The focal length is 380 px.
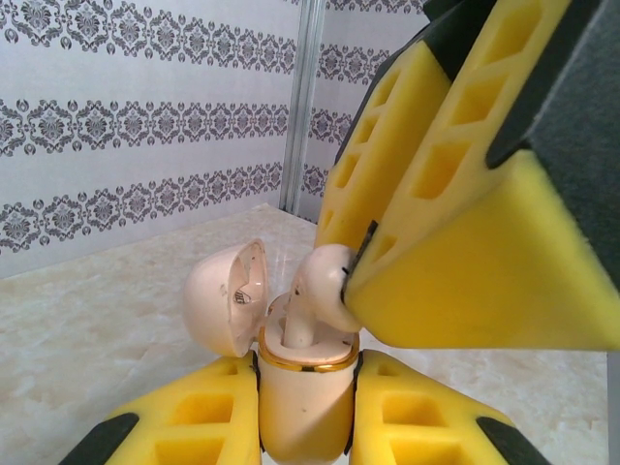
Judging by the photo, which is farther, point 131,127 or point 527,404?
point 131,127

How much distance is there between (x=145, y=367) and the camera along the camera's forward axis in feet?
1.353

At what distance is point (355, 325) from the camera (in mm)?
76

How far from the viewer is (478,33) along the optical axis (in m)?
0.092

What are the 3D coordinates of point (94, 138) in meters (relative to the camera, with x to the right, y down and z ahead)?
(-0.310, -0.145, 0.561)

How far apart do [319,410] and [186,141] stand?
681 millimetres

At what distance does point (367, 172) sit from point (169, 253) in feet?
2.007

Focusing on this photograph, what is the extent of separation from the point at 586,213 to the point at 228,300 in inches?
2.48

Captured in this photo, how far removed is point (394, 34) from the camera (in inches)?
28.58

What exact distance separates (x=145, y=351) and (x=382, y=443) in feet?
1.420

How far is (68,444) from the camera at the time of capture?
324 mm

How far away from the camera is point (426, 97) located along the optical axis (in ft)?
0.305

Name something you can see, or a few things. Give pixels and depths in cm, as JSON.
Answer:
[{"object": "charging case", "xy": [302, 402], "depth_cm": 7.9}, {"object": "cream earbud", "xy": [325, 286], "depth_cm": 7.3}]

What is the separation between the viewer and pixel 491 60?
0.062 metres

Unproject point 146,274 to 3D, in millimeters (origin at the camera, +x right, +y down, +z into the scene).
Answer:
(-239, 59, 580)

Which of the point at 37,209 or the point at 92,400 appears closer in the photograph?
the point at 92,400

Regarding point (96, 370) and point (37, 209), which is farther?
point (37, 209)

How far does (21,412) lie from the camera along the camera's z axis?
0.344 meters
